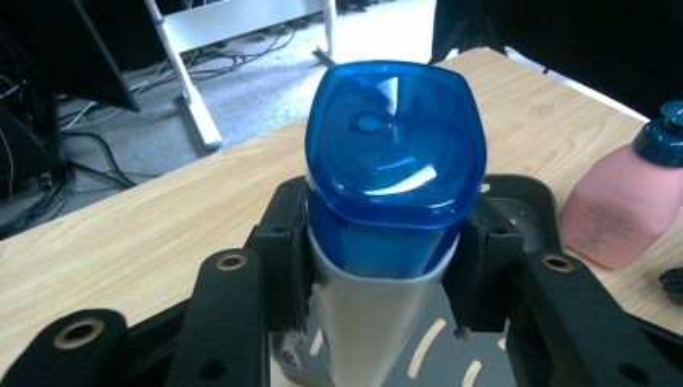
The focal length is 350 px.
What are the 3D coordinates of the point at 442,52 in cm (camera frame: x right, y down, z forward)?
(42.0, -59.3, 145.8)

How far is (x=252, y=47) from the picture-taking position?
1.976 meters

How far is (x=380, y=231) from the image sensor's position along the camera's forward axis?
2.83 inches

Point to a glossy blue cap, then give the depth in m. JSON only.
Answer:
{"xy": [392, 173], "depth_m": 0.072}

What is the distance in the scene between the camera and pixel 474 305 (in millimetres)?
81

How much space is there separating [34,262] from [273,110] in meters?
1.272

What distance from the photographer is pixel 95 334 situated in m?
0.056

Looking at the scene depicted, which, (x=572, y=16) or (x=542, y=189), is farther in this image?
(x=572, y=16)

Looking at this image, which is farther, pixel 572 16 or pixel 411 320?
pixel 572 16

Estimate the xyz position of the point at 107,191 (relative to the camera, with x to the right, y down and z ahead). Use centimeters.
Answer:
(-88.4, -1.2, 130.9)

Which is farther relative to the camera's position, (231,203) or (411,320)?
(231,203)

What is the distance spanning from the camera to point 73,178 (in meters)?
1.364

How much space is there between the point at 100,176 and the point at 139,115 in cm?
39.7

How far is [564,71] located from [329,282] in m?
1.417

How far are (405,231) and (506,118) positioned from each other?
18.44 inches

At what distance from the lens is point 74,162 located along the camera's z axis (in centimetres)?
143.2

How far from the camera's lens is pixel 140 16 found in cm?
172.4

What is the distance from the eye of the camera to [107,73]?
133.3 cm
